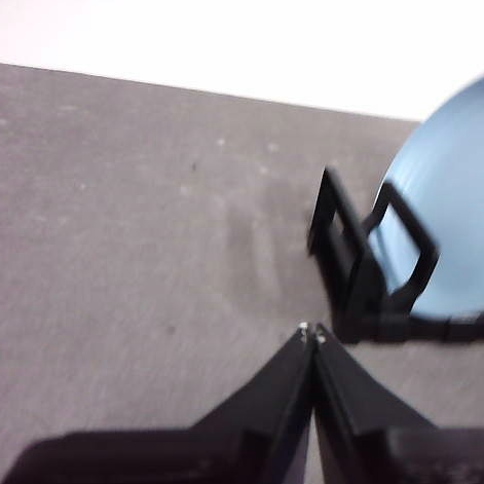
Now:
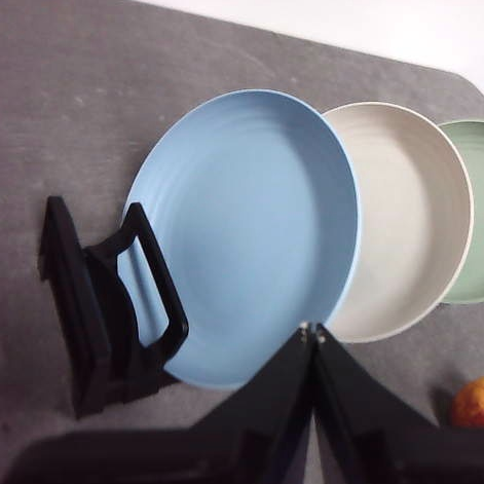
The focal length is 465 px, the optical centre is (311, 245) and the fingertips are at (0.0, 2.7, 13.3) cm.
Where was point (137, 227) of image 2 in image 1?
[390, 198]
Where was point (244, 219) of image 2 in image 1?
out of view
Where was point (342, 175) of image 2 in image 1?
out of view
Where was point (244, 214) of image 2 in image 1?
out of view
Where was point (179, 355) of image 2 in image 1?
[427, 291]
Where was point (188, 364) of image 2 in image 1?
[432, 311]
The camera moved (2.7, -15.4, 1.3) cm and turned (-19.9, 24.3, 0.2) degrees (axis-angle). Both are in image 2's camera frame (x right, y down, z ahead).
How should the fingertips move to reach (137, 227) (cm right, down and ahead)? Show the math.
Match in image 1: (390, 198)
Lens distortion: small
With the camera's turn undone = (390, 198) rotated by (19.9, -24.3, -0.2) degrees = (184, 16)
Shift in y = 16 - 227 = -211 px
Pixels from centre = 16 - 245 = -229 px
Depth = (focal length × move down - pixels from centre × move ahead) / shift = (465 × (-15.4) - (-229) × 1.3) / (-211) = (-7161 - (-297.7)) / (-211) = -6863.3 / (-211) = 32.5 cm
Right of the camera = (x - centre x) × depth / focal length = (137 - 311) × 32.5 / 465 = -12.2 cm
Down from the camera = (y - centre y) × depth / focal length = (227 - 245) × 32.5 / 465 = -1.3 cm
From the fingertips = (right, down, depth) - fingertips = (-12.2, -1.3, 32.5) - (0.0, 2.7, 13.3) = (-12.2, -4.0, 19.2) cm
Between the fingers? no
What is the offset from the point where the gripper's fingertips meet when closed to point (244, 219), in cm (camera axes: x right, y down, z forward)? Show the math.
Match in image 1: out of view, so can't triangulate
Depth by eye ≈ 34.1 cm
Right of the camera = (x - centre x) × depth / focal length = (244 - 311) × 34.1 / 465 = -4.9 cm
Down from the camera = (y - centre y) × depth / focal length = (219 - 245) × 34.1 / 465 = -1.9 cm
From the fingertips = (right, down, depth) - fingertips = (-4.9, -1.9, 34.1) - (0.0, 2.7, 13.3) = (-4.9, -4.6, 20.8) cm
Between the fingers? no
